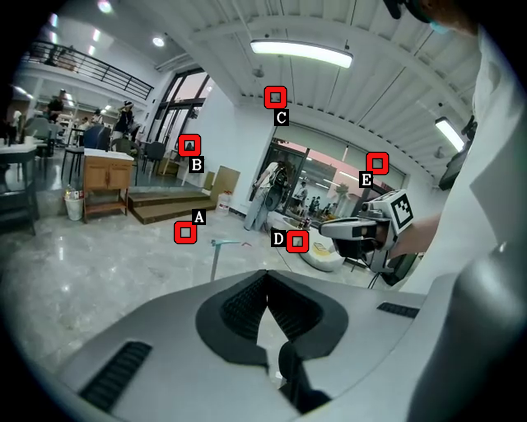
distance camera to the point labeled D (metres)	2.3
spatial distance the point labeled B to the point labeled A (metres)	2.1
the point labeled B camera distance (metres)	2.4
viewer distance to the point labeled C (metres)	2.3
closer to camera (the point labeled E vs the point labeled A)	point labeled A
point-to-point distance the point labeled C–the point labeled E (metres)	2.8
